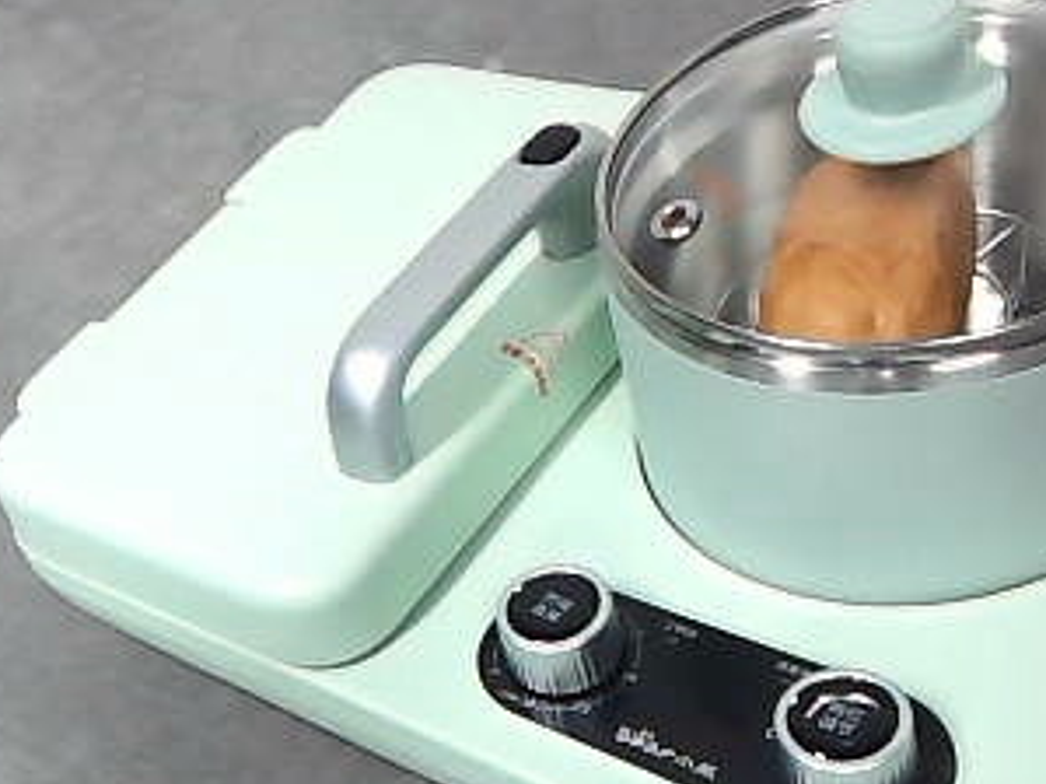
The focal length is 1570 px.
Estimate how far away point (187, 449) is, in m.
0.507
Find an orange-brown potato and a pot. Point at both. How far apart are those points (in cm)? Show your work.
Orange-brown potato: at (869, 264), depth ≈ 40.0 cm
Pot: at (925, 470), depth ≈ 39.1 cm
Offset across the image ≈ 5.4 cm
Depth offset = 40.0 − 39.1 = 0.9 cm
Straight-line distance = √(offset across the image² + depth offset²) = √(5.4² + 0.9²) = 5.5 cm
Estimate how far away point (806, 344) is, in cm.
37.4
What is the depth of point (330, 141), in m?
0.598
